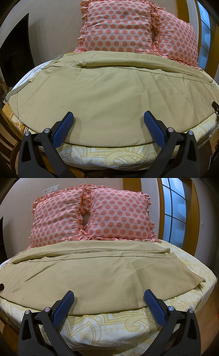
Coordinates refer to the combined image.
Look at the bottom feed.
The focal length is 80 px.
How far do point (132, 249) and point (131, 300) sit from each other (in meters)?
0.208

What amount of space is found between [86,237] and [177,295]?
18.88 inches

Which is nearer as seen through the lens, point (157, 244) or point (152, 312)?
point (152, 312)

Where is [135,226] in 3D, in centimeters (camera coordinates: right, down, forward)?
(14.1, -22.4, 39.8)

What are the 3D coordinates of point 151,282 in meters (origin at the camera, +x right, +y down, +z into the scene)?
(0.076, 0.026, 0.133)

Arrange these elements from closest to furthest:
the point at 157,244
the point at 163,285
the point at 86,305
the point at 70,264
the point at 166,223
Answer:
1. the point at 86,305
2. the point at 163,285
3. the point at 70,264
4. the point at 157,244
5. the point at 166,223

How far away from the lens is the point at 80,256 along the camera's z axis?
0.229 meters

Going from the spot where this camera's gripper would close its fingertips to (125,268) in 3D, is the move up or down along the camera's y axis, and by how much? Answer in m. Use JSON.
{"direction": "up", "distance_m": 0.036}

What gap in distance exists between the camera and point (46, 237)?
0.402 metres

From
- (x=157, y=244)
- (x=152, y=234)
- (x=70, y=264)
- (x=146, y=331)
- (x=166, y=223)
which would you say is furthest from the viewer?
(x=166, y=223)

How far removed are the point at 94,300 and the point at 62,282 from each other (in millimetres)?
75

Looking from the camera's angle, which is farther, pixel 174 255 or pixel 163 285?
pixel 174 255

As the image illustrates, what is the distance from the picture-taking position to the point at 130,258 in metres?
0.210

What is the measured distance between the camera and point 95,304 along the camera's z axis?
10.3 cm

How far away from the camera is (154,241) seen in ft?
1.357

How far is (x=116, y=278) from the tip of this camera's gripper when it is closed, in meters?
0.026

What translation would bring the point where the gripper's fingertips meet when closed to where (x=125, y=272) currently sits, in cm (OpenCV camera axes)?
(2.9, -2.7, 2.3)

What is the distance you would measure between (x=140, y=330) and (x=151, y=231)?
1.826 feet

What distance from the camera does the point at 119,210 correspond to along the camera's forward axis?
1.233 ft

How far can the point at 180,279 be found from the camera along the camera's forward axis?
13.1cm

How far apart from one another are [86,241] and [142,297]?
29.8 cm

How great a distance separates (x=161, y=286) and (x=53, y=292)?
18.7 cm

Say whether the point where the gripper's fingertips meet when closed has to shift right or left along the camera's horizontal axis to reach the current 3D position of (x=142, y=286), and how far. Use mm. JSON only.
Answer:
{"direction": "right", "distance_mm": 54}

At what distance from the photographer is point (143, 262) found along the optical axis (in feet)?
0.589

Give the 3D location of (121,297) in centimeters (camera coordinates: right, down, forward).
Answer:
(1.7, 4.1, 10.9)

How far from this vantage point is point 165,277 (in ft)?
0.458

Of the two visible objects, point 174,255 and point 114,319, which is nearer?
point 114,319
